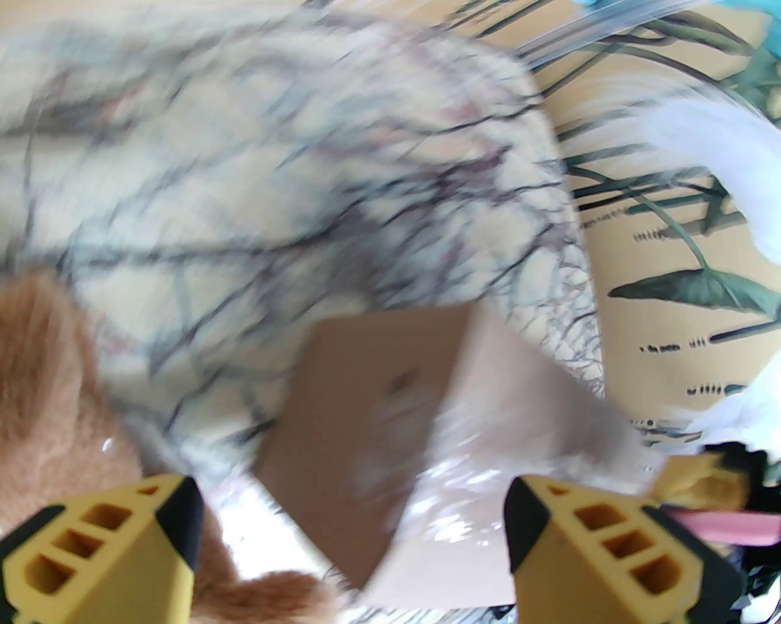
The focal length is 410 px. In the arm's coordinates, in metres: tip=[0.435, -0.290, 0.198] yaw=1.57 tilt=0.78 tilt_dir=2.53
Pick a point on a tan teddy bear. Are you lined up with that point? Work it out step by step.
Tan teddy bear: at (43, 379)
Where the gripper would land if it went straight down: (194, 404)
Offset right in the image: about -0.081 m
Offset up in the image: about 0.020 m
Image right, in the arm's axes = (cos(yaw), sin(yaw)) = (cos(1.57), sin(1.57)) = (0.001, 1.000)
Image up, in the arm's axes = (-sin(yaw), cos(yaw)) = (-1.000, 0.001)
Move = offset right * image right + offset up * image up = -0.081 * (0.001, 1.000) + 0.020 * (-1.000, 0.001) = (-0.020, -0.081) m
New position = tip + move = (0.435, -0.290) + (-0.020, -0.081) = (0.415, -0.371) m
Distance to move = sqrt((-0.020)^2 + (-0.081)^2) = 0.083 m
Lined up (within 0.02 m)? 0.083 >= 0.02, so no
